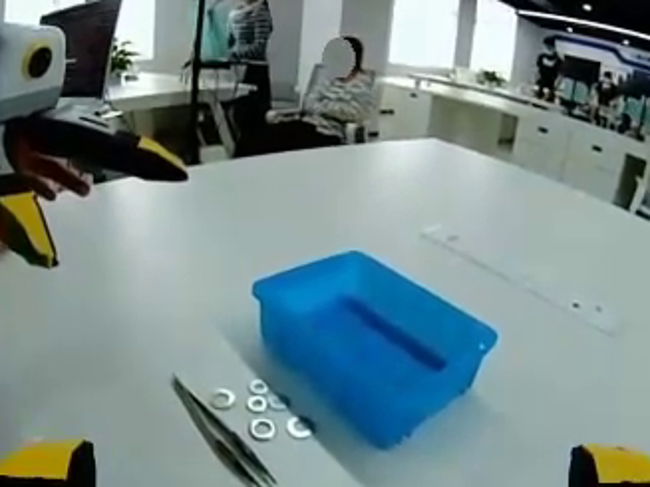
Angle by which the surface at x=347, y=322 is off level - 3 deg
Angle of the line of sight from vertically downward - 64 deg
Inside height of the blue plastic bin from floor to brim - 5 cm
